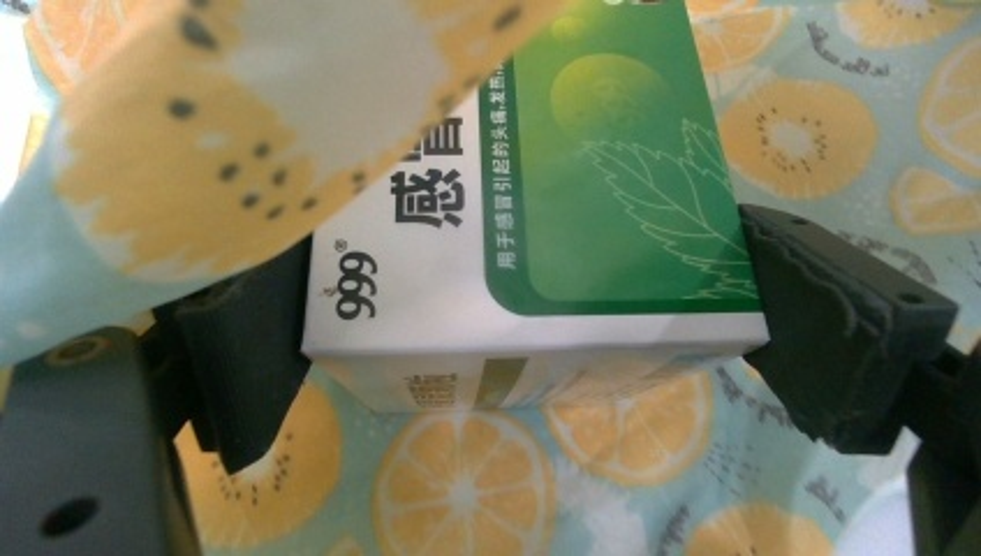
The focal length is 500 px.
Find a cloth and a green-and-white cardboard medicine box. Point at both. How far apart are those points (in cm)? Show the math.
Cloth: pixel (676, 471), depth ≈ 14.3 cm
Green-and-white cardboard medicine box: pixel (533, 272), depth ≈ 7.3 cm
Difference across the image ≈ 7.3 cm
Depth difference = 14.3 - 7.3 = 7.0 cm
Straight-line distance = sqrt(difference across the image^2 + depth difference^2) = sqrt(7.3^2 + 7.0^2) = 10.1 cm
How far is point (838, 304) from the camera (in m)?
0.063
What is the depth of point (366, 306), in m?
0.071
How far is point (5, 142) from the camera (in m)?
0.153
